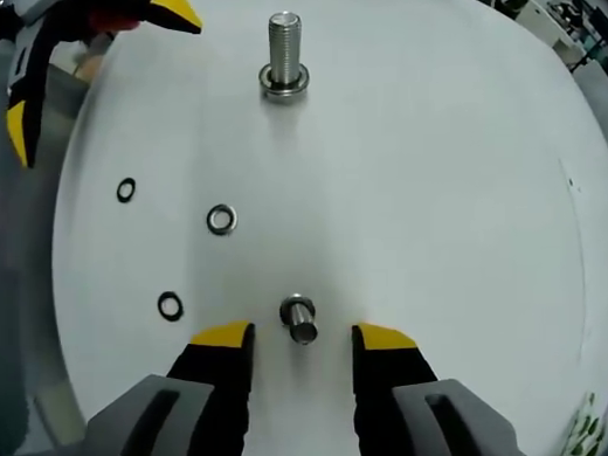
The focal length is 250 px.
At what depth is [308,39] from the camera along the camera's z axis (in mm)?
183

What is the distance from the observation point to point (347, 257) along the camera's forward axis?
0.471 feet

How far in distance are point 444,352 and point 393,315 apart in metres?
0.05

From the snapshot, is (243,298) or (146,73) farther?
(146,73)

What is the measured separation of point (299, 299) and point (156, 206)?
110mm

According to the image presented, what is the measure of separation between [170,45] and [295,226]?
0.768ft

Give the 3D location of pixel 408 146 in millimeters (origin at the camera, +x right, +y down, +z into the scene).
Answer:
(77, -58, 162)

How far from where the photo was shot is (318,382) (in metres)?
0.13

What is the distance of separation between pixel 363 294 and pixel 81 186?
0.759ft

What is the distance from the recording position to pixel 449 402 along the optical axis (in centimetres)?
4.4

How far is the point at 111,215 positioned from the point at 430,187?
0.752 feet

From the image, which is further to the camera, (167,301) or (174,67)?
(174,67)

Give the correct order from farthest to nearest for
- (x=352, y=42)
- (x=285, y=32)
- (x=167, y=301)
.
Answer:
(x=352, y=42), (x=167, y=301), (x=285, y=32)

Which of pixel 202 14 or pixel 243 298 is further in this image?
pixel 202 14

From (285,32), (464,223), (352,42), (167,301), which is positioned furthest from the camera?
(352,42)

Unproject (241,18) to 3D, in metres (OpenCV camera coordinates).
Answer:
(-0.064, -0.226, 0.189)

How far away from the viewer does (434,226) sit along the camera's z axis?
0.15m

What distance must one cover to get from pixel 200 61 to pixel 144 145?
9.5 centimetres

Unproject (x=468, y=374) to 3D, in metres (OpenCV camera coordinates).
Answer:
(0.123, 0.110, 0.130)

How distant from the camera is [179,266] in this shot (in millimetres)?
136

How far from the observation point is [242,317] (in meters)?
0.13

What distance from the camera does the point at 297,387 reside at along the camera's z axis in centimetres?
12.5

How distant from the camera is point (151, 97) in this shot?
0.16 meters
